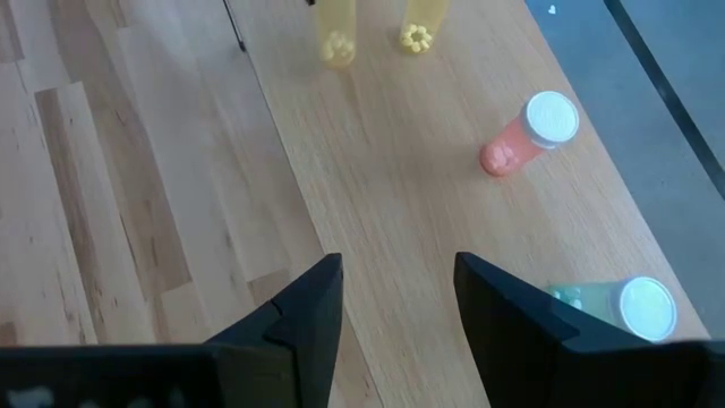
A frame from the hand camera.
Question: From the wrist cam's point of view, where is the green bottle near <617, 305> relative to the gripper's aim, horizontally and vertically?
Answer: right 10 cm, down 4 cm

Question: Would the hand remain short of the green bottle near <617, 305> following a 9 cm forward move along its axis?
Answer: no

